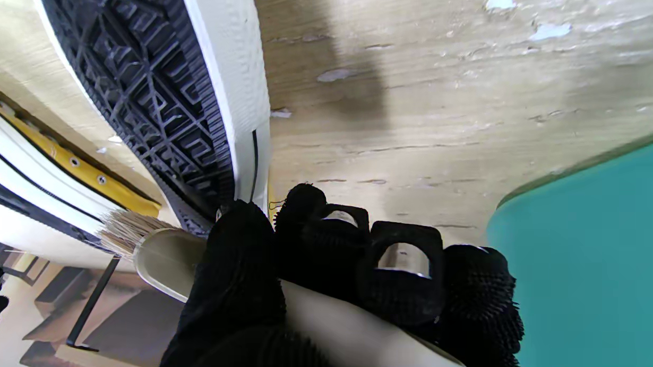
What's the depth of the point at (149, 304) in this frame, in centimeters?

60.3 centimeters.

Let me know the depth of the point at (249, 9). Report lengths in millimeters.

93 millimeters.

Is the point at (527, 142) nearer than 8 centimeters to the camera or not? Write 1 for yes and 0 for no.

0

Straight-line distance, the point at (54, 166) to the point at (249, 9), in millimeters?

225 millimeters.

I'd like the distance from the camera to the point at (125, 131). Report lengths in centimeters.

12.9 centimeters.

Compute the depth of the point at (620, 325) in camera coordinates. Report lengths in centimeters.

11.9 centimeters.

